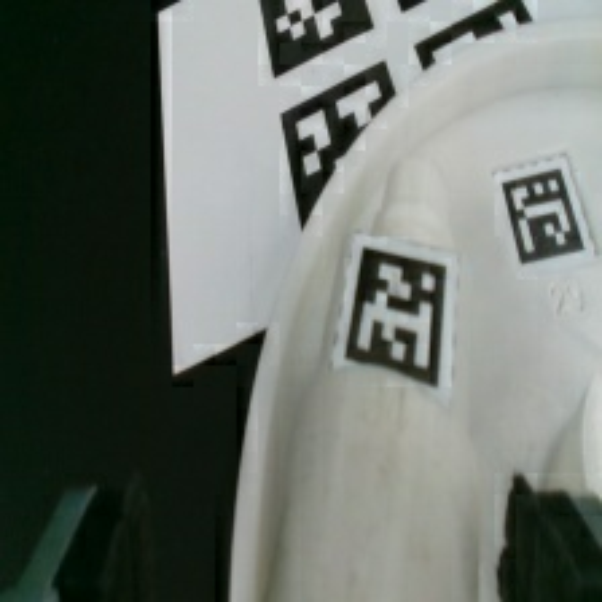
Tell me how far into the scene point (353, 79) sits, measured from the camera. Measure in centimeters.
18.6

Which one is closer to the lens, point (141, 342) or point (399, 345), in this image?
point (399, 345)

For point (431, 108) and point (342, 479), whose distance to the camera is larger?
point (431, 108)

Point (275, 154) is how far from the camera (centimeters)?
17.9

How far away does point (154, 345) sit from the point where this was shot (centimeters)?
15.6

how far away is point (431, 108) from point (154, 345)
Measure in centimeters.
11.1

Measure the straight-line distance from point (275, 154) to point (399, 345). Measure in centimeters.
9.7

